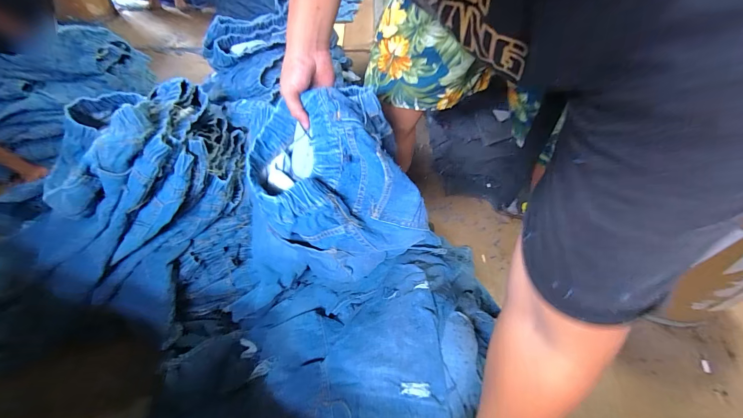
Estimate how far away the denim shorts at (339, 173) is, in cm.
55.2
